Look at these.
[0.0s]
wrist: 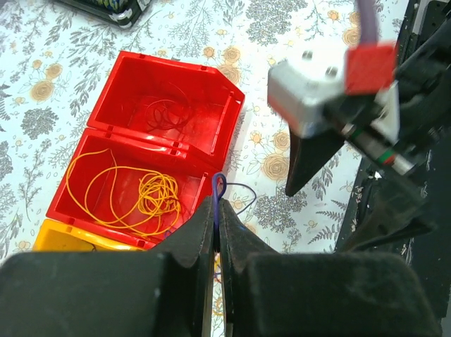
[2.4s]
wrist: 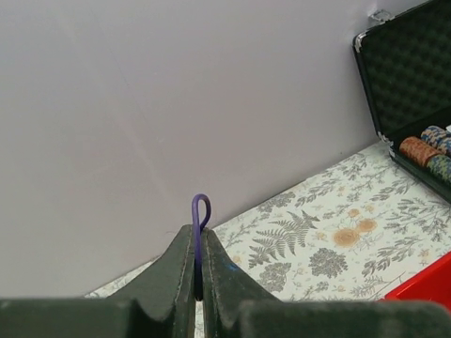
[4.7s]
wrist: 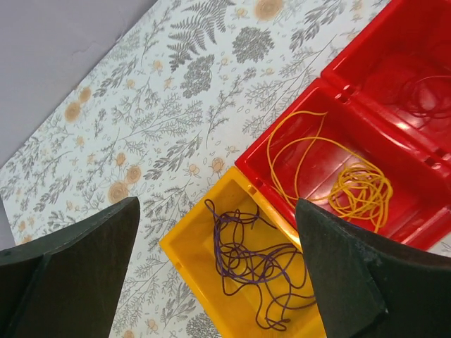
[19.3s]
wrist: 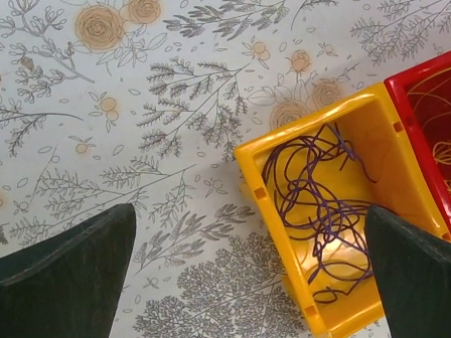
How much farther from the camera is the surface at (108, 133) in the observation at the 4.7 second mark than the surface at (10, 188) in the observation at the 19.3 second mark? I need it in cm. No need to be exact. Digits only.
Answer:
14
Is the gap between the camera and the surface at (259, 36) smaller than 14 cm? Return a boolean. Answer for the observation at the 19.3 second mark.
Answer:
false
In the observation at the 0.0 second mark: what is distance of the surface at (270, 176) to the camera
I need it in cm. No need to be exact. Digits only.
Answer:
40
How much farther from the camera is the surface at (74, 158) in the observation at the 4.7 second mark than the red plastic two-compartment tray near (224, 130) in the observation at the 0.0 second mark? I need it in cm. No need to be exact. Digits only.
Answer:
11
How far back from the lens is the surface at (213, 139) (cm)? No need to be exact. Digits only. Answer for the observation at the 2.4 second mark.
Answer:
67
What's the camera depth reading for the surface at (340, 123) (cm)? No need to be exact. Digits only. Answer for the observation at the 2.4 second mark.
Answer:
75
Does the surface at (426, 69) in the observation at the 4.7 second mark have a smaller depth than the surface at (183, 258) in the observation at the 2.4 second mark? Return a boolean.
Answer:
false
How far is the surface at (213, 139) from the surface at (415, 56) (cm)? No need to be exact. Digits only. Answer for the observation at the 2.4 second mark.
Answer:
39
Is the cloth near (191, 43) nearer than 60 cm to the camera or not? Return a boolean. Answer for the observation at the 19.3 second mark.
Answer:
true
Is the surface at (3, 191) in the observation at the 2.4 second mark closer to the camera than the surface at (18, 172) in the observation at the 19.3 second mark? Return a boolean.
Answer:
false
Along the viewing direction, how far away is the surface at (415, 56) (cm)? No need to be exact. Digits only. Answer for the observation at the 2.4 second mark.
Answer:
69
